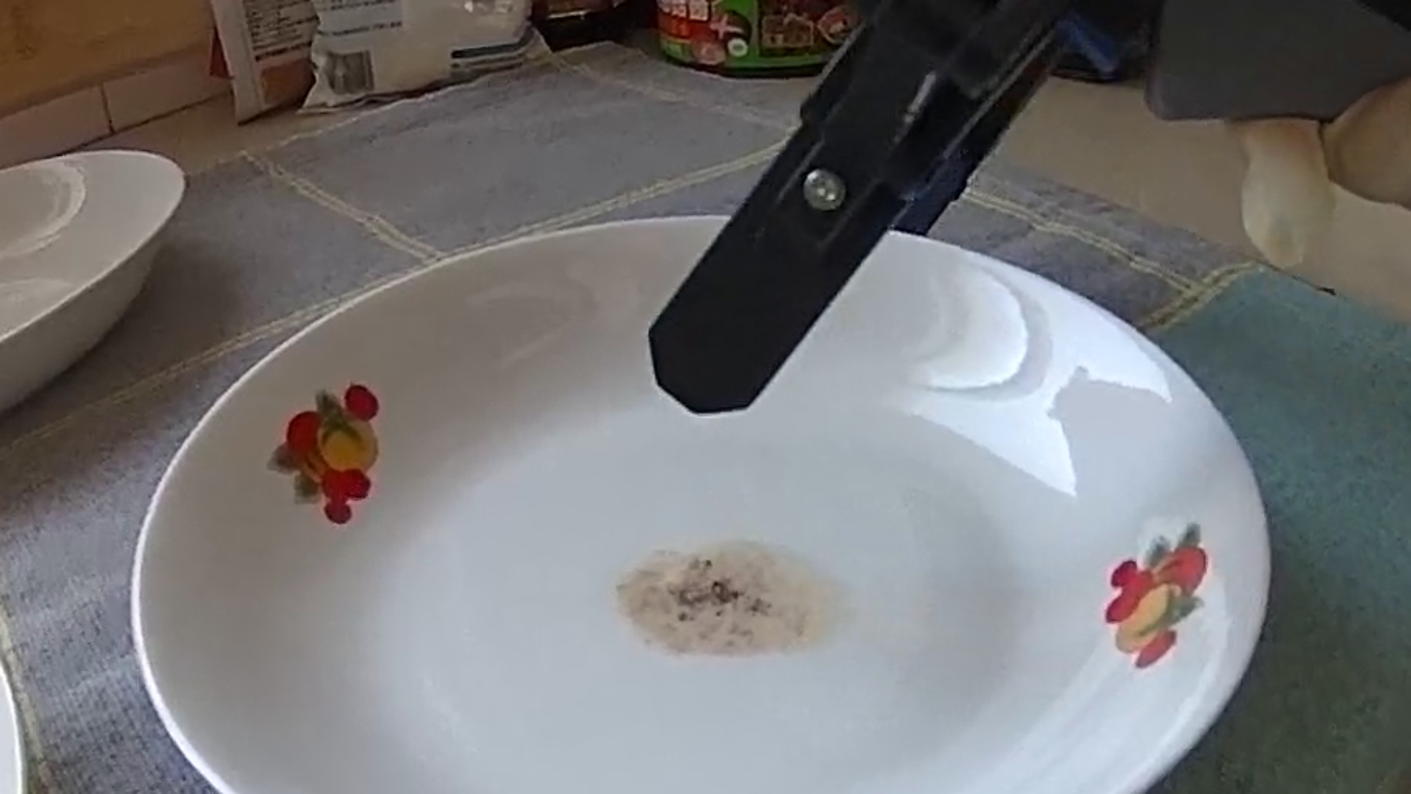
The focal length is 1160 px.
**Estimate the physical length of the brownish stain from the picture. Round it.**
4 cm

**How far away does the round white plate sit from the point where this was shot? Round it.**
18 cm

